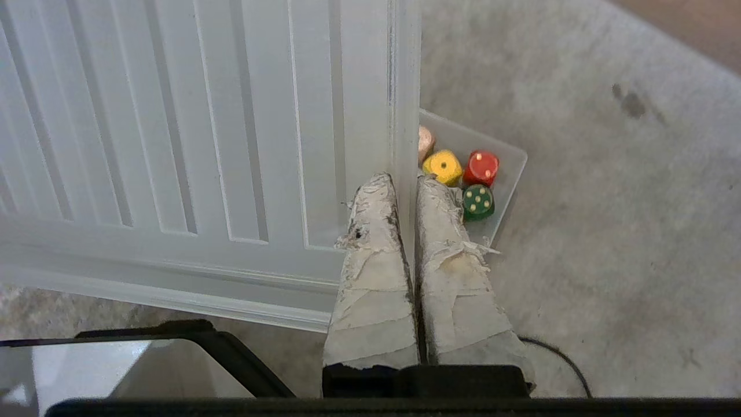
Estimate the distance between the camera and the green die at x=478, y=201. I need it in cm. 58.6
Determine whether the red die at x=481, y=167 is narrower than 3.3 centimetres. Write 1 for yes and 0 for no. 0
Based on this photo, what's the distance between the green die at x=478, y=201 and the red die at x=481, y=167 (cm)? 5.8
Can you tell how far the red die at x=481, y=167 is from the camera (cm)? 59.6
